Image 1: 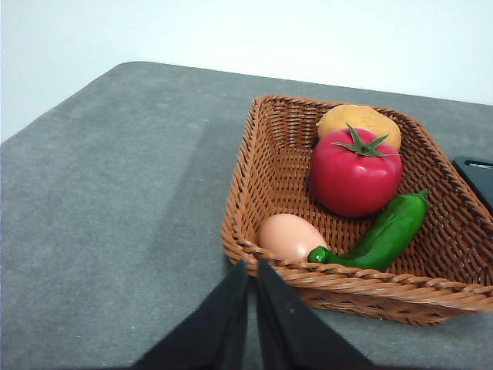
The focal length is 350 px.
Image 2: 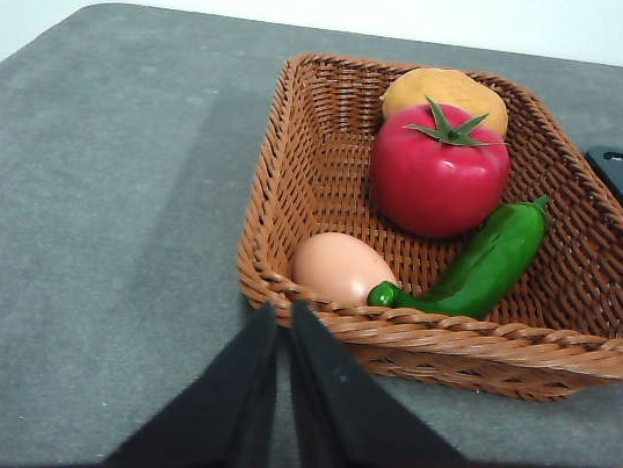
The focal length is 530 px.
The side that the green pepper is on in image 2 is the right.
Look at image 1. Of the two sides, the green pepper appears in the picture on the right.
